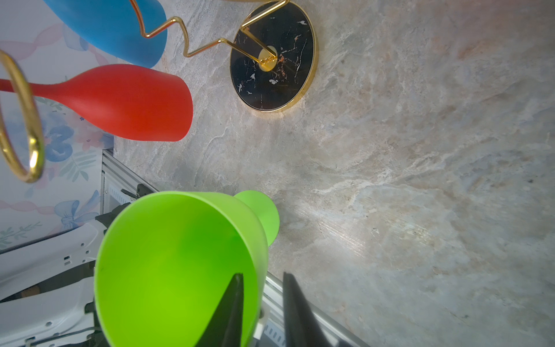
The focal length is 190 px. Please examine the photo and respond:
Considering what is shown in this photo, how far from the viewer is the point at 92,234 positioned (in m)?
0.381

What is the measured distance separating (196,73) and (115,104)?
269 millimetres

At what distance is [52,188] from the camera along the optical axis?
0.580 metres

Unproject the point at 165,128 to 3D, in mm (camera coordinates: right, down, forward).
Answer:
(-113, -49, 226)

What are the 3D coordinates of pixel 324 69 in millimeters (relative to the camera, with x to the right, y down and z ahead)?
(95, -150, 298)

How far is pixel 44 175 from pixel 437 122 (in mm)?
901

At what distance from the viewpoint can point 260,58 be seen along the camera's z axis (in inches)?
12.64

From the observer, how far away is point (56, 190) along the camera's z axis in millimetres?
590

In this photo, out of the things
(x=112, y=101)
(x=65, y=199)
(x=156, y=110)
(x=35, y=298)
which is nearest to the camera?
(x=112, y=101)

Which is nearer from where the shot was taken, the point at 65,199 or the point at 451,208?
the point at 451,208

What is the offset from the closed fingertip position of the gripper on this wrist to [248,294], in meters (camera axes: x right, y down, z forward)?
(-0.008, 0.019, 0.025)

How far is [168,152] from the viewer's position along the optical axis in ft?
1.633

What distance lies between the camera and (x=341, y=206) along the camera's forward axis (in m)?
0.317

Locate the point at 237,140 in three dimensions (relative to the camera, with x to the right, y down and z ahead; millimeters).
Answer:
(-51, -63, 393)

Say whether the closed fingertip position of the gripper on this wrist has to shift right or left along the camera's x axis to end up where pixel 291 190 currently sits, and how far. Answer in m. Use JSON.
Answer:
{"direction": "right", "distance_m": 0.053}

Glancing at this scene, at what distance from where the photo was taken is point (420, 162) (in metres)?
0.260

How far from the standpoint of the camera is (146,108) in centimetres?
20.3

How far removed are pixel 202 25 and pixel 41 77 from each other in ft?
1.408

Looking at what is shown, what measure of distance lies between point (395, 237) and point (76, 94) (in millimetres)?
411

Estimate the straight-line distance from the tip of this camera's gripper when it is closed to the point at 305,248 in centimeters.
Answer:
28.9

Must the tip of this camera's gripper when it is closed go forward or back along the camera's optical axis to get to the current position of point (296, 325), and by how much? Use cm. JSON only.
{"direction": "back", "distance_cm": 3.1}

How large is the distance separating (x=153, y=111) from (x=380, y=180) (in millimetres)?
309

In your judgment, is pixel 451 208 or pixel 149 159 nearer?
pixel 451 208

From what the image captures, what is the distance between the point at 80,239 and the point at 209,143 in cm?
29.3

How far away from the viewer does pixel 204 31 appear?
390 mm

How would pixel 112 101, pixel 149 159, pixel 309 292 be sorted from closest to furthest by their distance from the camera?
pixel 112 101 < pixel 309 292 < pixel 149 159

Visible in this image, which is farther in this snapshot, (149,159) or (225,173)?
(149,159)
